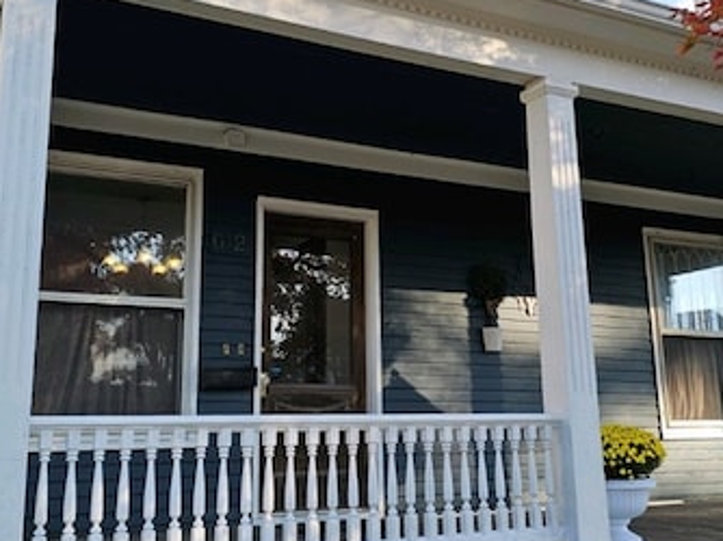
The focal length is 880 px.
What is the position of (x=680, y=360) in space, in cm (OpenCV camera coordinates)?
(275, 77, 761)

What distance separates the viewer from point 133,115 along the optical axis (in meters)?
5.44

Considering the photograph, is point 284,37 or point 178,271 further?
point 178,271

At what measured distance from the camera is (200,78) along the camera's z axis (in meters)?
4.94

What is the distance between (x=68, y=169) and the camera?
536 cm

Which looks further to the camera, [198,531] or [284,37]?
[284,37]

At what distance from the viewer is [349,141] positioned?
609 centimetres

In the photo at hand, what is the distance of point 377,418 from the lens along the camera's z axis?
415 centimetres

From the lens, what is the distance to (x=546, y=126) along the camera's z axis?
4.65m

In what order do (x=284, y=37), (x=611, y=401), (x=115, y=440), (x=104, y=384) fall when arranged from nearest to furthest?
(x=115, y=440)
(x=284, y=37)
(x=104, y=384)
(x=611, y=401)

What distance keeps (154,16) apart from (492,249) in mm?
3475

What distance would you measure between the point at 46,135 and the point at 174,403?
8.05 feet

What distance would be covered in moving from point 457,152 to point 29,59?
3.60 meters

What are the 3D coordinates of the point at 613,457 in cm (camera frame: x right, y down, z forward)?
(127, 94, 448)

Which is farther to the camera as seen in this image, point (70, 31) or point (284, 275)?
point (284, 275)

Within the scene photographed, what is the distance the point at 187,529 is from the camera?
17.4ft

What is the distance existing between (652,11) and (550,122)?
0.87 meters

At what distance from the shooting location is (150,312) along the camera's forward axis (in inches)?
216

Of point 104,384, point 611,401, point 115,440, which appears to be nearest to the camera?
point 115,440

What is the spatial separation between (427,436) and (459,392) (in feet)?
7.64

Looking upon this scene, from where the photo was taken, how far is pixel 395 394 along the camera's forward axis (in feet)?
20.3

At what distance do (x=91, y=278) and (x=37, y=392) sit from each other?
73 centimetres

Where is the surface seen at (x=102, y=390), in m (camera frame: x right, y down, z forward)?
(-1.52, 0.70, 5.29)
